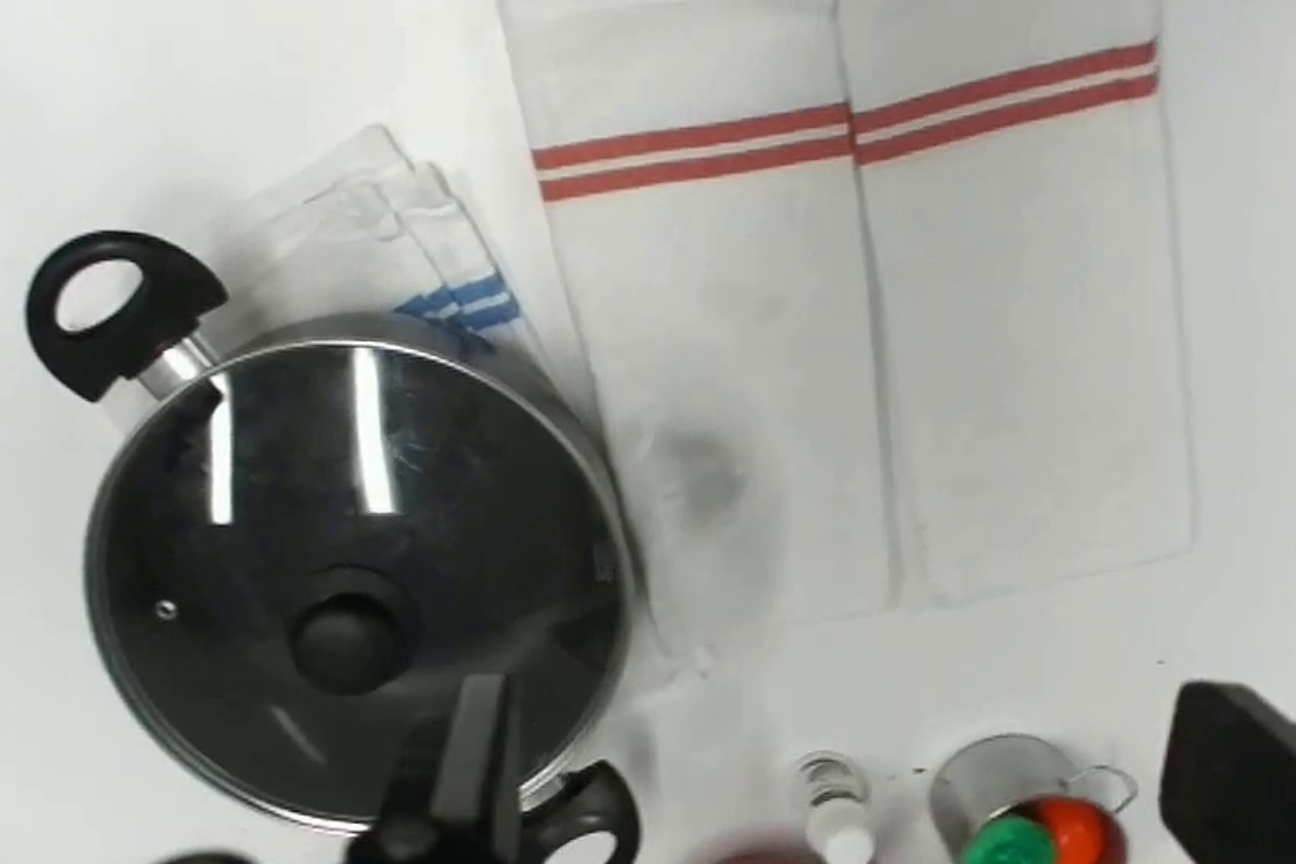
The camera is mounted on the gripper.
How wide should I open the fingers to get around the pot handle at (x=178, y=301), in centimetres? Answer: 7.6
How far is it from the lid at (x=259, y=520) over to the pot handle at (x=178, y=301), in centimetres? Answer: 9.6
